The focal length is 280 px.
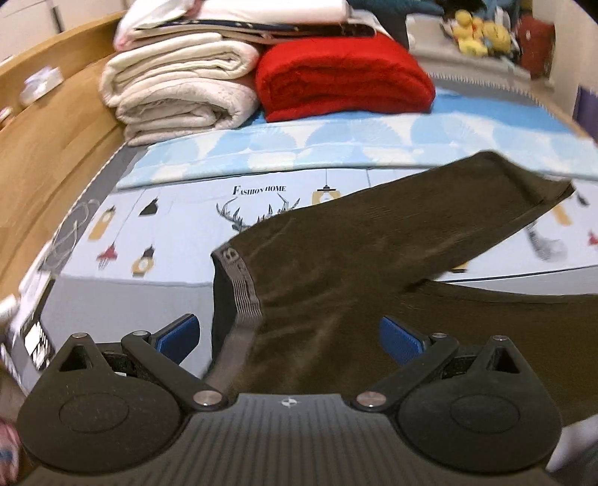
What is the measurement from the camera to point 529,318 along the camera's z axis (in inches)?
12.95

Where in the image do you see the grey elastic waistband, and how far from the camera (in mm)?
[243, 295], 450 mm

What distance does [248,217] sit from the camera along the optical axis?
1.969ft

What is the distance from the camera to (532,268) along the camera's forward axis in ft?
1.328

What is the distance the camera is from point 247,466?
4.0cm

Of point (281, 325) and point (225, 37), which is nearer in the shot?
point (281, 325)

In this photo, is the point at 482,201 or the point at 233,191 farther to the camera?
the point at 233,191

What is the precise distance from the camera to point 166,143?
91.5 cm

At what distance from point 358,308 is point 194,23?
39.80 inches

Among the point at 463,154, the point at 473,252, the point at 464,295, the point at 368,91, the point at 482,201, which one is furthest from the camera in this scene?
the point at 368,91

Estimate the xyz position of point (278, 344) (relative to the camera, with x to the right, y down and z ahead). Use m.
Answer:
(-0.023, 0.131, 0.372)

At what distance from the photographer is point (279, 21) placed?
69.9 cm

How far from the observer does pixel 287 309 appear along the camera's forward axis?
16.55 inches

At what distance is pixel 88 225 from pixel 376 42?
3.646 ft

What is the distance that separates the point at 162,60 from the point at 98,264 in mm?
740

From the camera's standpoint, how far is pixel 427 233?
499 millimetres

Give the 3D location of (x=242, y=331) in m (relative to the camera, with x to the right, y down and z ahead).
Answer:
(-0.080, 0.123, 0.408)

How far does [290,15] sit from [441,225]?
0.808 metres

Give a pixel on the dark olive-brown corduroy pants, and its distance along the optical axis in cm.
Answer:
[336,284], 45.7 cm

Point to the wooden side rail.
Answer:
[45, 157]
